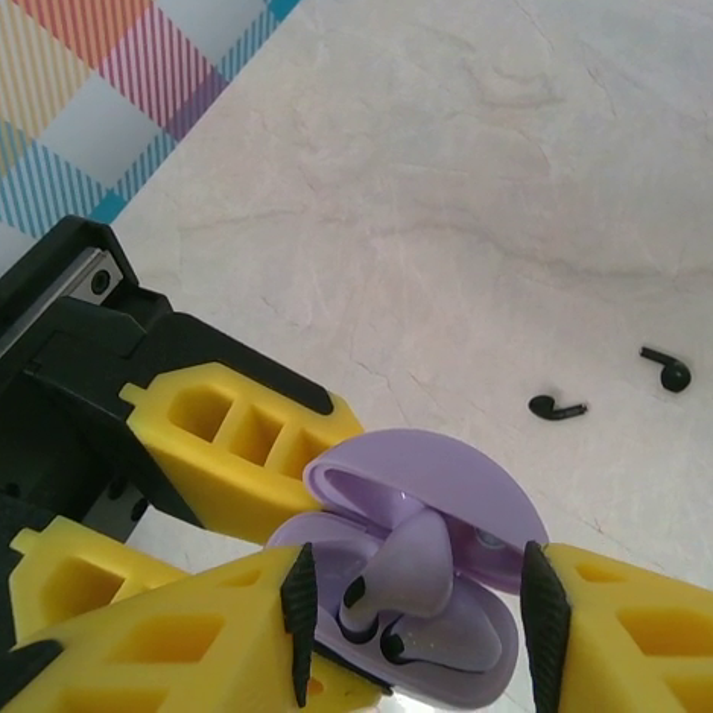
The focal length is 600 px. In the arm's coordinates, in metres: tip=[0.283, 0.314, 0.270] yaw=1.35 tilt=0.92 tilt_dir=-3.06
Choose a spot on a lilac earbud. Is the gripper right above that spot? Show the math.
Lilac earbud: at (406, 576)
Going straight down, the gripper lands at: (424, 576)
Offset right in the picture ≈ -0.003 m
Offset up in the picture ≈ 0.000 m
Picture right, in the arm's axes = (cos(yaw), sin(yaw)) = (cos(1.35), sin(1.35)) = (0.219, 0.976)
Picture up, in the arm's axes = (-sin(yaw), cos(yaw)) = (-0.976, 0.219)
Move = offset right × picture right + offset up × picture up = -0.003 × (0.219, 0.976) + 0.000 × (-0.976, 0.219) = (-0.001, -0.003) m
Target = tip + move = (0.283, 0.314) + (-0.001, -0.003) = (0.282, 0.311) m
Length of the move = √((-0.001)² + (-0.003)²) = 0.003 m
Lined up (within 0.02 m)? 0.003 < 0.02, so yes
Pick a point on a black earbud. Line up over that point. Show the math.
Black earbud: at (677, 377)
Going straight down, the gripper lands at: (424, 576)
Offset right in the picture ≈ 0.056 m
Offset up in the picture ≈ 0.109 m
Picture right, in the arm's axes = (cos(yaw), sin(yaw)) = (cos(1.35), sin(1.35)) = (0.219, 0.976)
Picture up, in the arm's axes = (-sin(yaw), cos(yaw)) = (-0.976, 0.219)
Move = offset right × picture right + offset up × picture up = 0.056 × (0.219, 0.976) + 0.109 × (-0.976, 0.219) = (-0.094, 0.079) m
Target = tip + move = (0.283, 0.314) + (-0.094, 0.079) = (0.189, 0.393) m
Length of the move = √((-0.094)² + 0.079²) = 0.123 m
Already lined up (within 0.02 m)? 0.123 ≥ 0.02, so no
